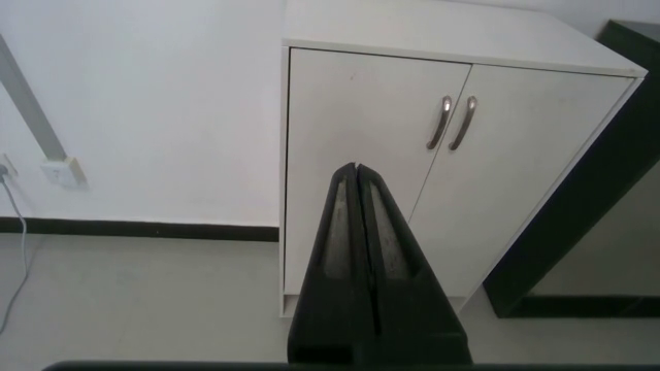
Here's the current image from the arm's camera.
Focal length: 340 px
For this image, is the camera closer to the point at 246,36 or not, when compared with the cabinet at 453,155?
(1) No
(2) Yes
1
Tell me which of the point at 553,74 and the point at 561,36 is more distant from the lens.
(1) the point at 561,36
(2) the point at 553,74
1
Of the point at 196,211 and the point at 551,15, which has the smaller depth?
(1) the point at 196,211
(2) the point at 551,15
2
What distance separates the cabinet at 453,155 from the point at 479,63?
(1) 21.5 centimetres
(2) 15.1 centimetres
2
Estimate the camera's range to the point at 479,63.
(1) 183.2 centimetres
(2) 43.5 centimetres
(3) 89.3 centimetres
2
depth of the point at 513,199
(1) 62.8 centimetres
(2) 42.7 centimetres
1
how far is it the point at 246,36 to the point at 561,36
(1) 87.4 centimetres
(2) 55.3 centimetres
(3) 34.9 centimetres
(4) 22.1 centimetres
2
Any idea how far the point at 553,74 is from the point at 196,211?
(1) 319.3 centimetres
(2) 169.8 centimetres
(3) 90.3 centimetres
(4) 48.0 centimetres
3
